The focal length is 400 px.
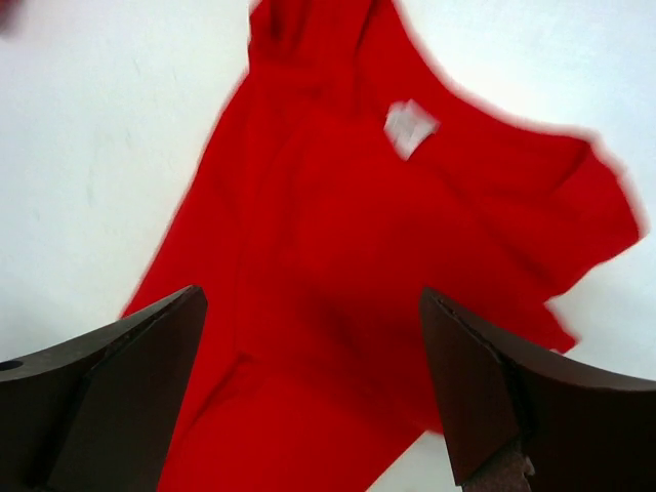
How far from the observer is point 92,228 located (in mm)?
340

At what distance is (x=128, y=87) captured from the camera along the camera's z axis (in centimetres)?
31.9

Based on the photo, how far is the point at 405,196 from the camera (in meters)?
0.252

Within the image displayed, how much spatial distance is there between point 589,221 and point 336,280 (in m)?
0.151

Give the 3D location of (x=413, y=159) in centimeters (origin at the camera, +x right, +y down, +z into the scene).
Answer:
(5.3, -5.8, 25.0)

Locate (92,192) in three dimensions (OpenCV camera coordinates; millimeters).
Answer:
(-200, -51, 338)

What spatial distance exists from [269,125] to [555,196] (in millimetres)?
188

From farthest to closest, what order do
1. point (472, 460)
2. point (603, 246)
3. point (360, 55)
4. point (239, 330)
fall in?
point (239, 330) → point (360, 55) → point (603, 246) → point (472, 460)

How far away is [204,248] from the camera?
30.5 centimetres

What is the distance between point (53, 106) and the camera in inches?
13.57

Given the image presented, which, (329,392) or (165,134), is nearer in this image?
(329,392)

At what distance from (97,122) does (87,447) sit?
1.072 feet

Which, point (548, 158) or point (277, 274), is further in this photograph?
point (277, 274)

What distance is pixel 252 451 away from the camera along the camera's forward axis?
29.6 centimetres

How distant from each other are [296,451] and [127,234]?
0.712ft

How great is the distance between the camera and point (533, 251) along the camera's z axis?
227mm

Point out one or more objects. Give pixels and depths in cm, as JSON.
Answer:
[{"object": "t-shirt", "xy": [390, 267], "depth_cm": 25.7}]

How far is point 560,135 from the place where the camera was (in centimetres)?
22.8
